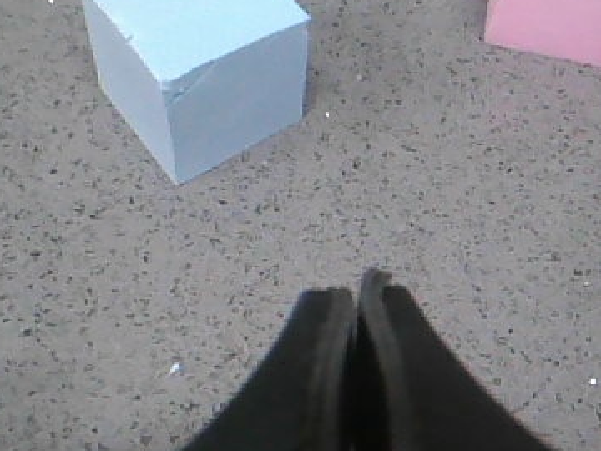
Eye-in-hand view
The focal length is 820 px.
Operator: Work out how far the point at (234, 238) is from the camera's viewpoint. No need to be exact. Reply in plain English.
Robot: Somewhere near 31 centimeters.
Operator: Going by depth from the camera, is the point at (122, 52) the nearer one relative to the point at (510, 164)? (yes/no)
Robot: Yes.
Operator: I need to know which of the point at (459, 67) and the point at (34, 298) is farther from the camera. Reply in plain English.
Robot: The farther one is the point at (459, 67).
